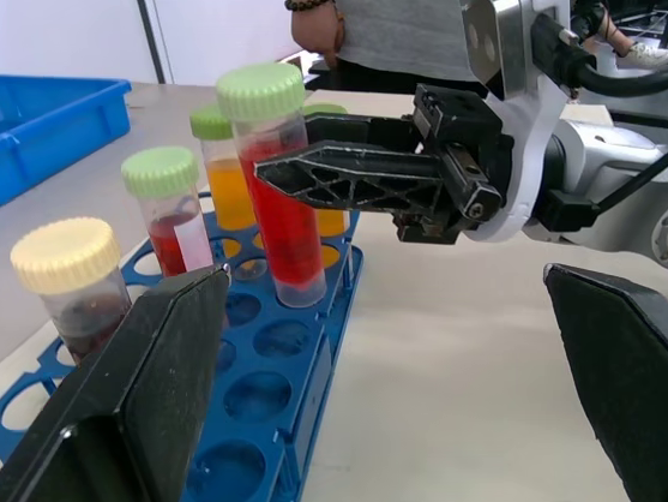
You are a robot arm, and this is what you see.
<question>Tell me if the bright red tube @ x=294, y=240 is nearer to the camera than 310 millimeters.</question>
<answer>Yes</answer>
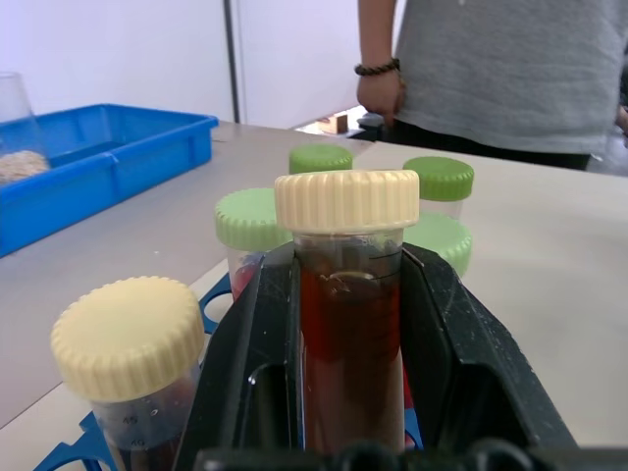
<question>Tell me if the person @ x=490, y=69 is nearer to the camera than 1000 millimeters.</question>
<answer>Yes</answer>
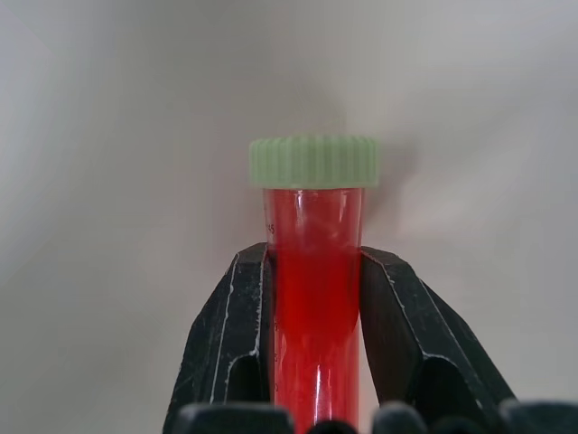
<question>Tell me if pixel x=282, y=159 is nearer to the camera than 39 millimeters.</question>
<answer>No</answer>
